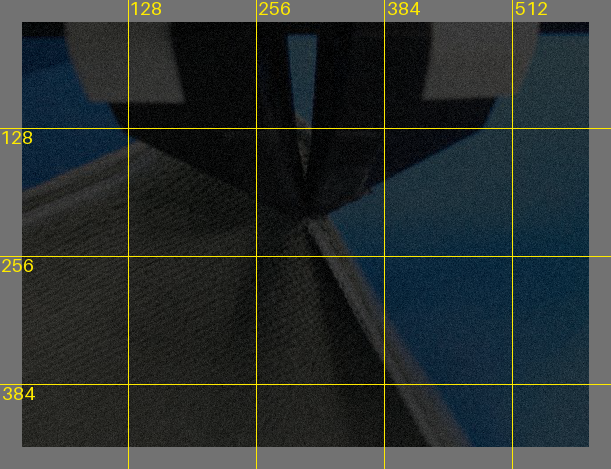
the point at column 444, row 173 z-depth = 230 mm.
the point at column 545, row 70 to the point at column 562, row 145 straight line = 37 mm.
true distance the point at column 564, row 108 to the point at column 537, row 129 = 19 mm.
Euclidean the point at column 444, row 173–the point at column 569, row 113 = 69 mm.
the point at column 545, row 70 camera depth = 256 mm.
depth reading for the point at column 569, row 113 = 251 mm.
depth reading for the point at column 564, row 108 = 251 mm.
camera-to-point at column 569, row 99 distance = 253 mm.
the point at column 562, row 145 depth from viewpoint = 245 mm.
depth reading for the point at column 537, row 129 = 245 mm.
